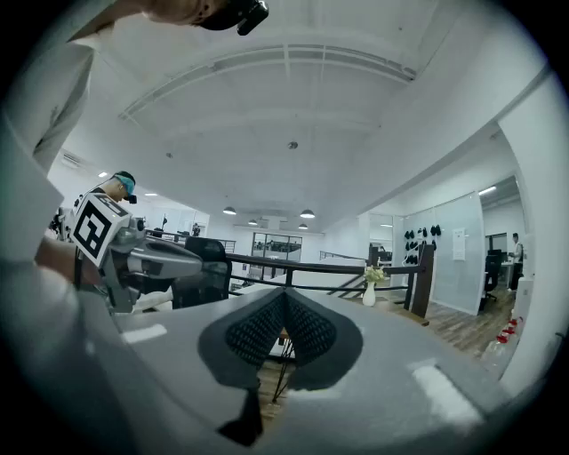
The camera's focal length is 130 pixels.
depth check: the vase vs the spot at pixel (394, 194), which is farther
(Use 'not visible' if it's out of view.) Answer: the spot at pixel (394, 194)
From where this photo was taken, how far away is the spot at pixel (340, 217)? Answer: about 14.4 ft
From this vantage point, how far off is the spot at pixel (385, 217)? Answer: about 12.8 ft
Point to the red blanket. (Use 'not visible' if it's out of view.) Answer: not visible
